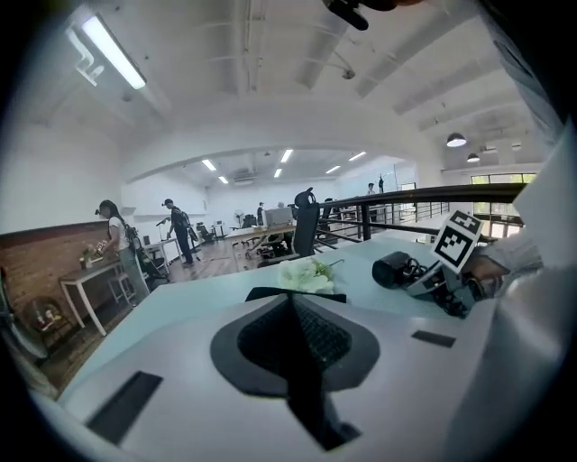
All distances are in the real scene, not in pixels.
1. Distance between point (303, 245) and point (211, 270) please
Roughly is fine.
2.3 meters
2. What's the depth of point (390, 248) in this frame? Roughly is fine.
0.5 meters
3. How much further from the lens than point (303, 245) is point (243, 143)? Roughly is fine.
0.8 meters
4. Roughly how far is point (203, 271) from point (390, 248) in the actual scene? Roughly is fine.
3.2 meters
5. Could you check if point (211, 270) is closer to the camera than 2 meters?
Nope
